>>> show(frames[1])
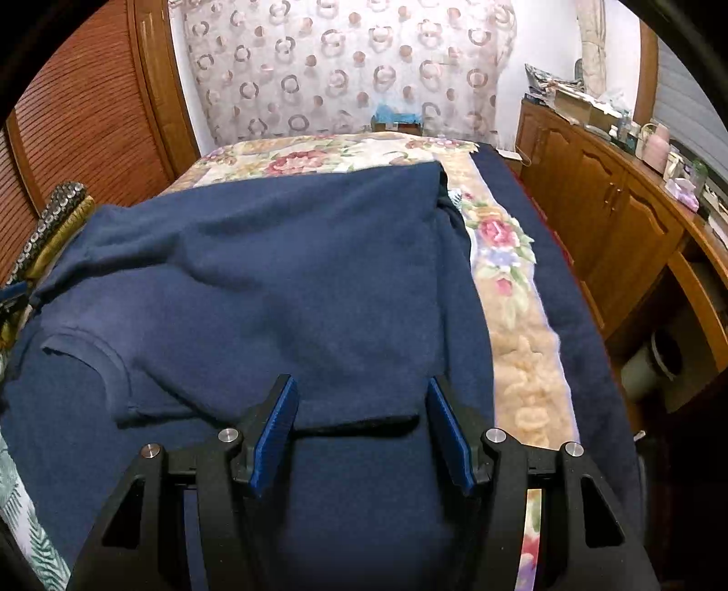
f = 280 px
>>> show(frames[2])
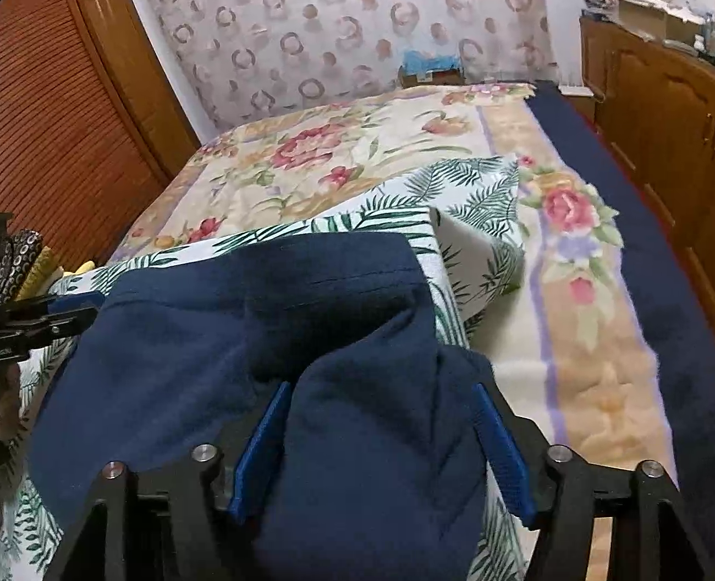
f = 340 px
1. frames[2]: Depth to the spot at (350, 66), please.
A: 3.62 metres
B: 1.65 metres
B
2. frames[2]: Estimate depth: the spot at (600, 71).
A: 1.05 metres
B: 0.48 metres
A
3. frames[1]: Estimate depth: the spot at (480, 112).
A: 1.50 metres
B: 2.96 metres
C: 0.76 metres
A
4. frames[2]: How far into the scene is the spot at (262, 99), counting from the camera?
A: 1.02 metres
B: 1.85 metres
B
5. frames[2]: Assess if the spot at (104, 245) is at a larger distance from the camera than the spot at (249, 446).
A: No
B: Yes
B
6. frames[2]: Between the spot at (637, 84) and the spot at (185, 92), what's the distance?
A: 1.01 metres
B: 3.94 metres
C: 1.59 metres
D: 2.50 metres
D
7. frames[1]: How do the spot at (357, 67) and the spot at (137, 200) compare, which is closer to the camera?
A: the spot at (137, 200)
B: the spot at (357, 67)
A
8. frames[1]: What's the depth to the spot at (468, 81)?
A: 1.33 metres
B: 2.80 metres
A
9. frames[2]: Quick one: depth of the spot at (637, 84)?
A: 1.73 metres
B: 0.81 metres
B
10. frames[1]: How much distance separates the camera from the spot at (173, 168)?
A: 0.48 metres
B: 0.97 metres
B
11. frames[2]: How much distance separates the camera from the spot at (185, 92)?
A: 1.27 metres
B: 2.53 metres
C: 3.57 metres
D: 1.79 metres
D
